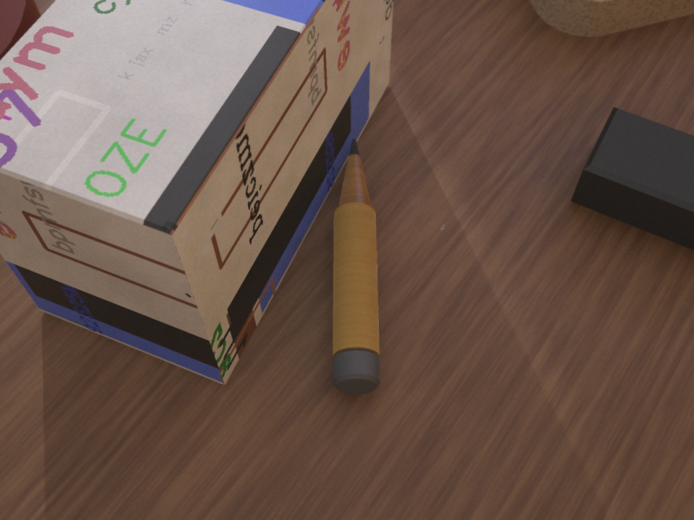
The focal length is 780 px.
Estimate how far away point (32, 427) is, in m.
0.21
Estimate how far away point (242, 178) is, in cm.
18.2
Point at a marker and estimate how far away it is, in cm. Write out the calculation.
Position in the image: (355, 286)
Opposite edges: (333, 266), (377, 266)
Size in pixels = 377 - 333 = 44 px
Physical size ≈ 1.3 cm
Depth = focal length * physical size / size in pixels = 780 * 1.3 / 44 = 23.0 cm
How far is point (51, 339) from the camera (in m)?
0.23
